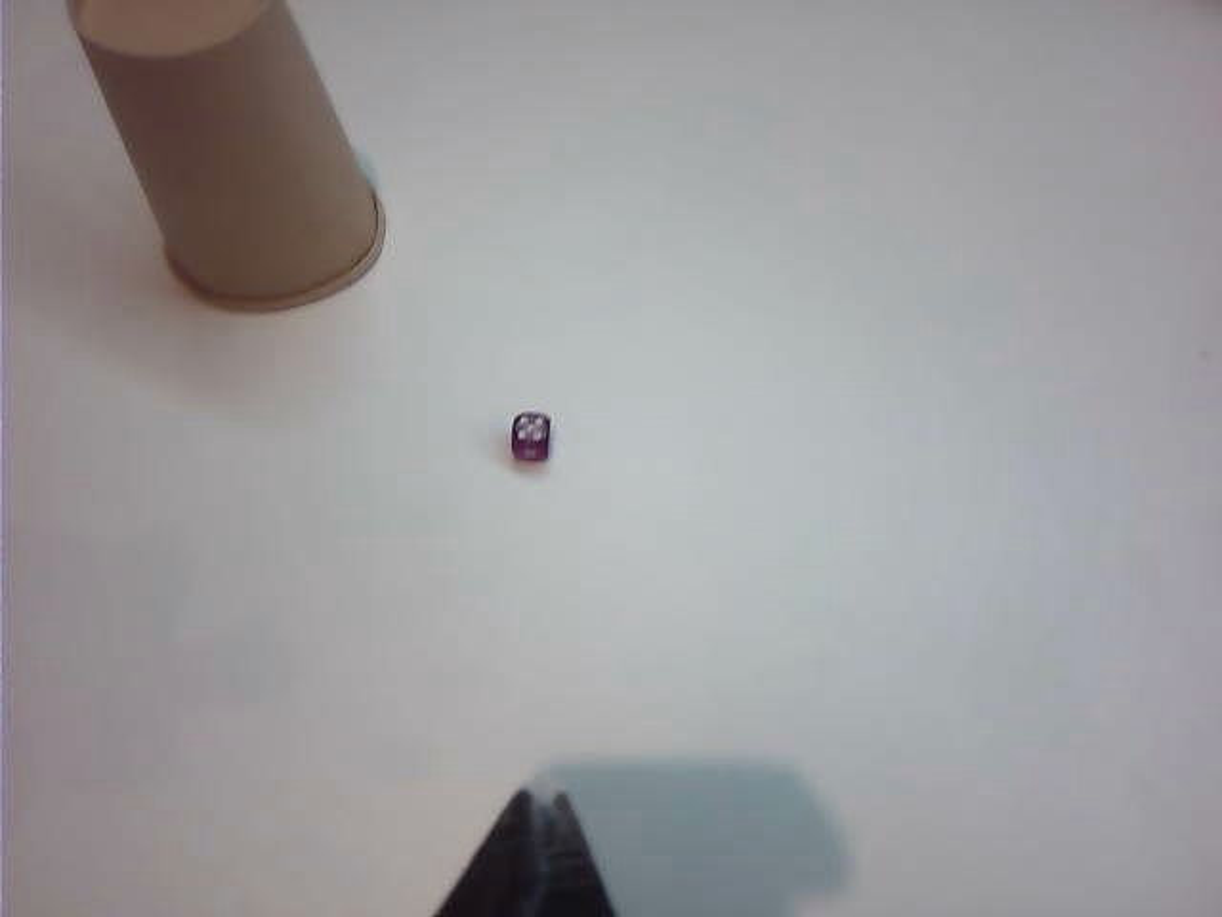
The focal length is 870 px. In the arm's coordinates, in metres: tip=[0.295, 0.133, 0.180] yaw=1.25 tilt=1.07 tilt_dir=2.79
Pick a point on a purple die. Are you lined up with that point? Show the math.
Purple die: at (531, 428)
Spot straight below the gripper: (559, 889)
Gap right in the image ≈ -0.015 m
Gap up in the image ≈ 0.129 m
Image right, in the arm's axes = (cos(yaw), sin(yaw)) = (cos(1.25), sin(1.25)) = (0.315, 0.949)
Image up, in the arm's axes = (-sin(yaw), cos(yaw)) = (-0.949, 0.315)
Move = gap right × image right + gap up × image up = -0.015 × (0.315, 0.949) + 0.129 × (-0.949, 0.315) = (-0.127, 0.026) m
New position = tip + move = (0.295, 0.133) + (-0.127, 0.026) = (0.168, 0.159) m
Length of the move = √((-0.127)² + 0.026²) = 0.130 m
Lined up (within 0.02 m)? 0.130 ≥ 0.02, so no
